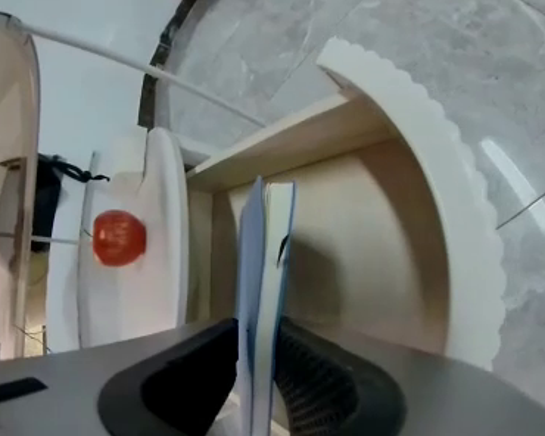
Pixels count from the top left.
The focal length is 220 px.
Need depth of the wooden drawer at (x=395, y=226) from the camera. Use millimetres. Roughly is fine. Around 181mm.
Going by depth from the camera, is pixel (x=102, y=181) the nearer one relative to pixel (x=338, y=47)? No.
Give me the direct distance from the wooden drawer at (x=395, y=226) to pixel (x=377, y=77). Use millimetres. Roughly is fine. Around 125mm.
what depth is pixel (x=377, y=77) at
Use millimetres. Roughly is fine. Around 96mm.
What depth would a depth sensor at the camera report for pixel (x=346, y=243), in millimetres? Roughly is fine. Around 213mm.
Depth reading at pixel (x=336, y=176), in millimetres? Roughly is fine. Around 223mm.
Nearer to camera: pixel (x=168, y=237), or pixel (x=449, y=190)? Pixel (x=449, y=190).
